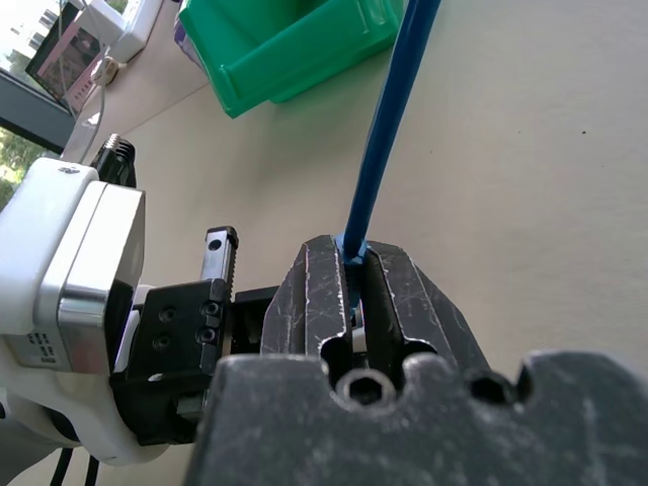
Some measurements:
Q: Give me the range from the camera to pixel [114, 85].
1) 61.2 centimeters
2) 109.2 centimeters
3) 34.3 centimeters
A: 1) 61.2 centimeters
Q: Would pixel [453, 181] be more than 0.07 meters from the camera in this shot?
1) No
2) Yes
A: 2) Yes
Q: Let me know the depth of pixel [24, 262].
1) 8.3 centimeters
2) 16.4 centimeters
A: 1) 8.3 centimeters
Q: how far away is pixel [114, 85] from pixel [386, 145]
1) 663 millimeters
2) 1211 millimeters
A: 1) 663 millimeters
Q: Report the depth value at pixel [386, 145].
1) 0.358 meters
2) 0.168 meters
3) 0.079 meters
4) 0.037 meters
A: 3) 0.079 meters
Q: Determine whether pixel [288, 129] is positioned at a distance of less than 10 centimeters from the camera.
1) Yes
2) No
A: 2) No
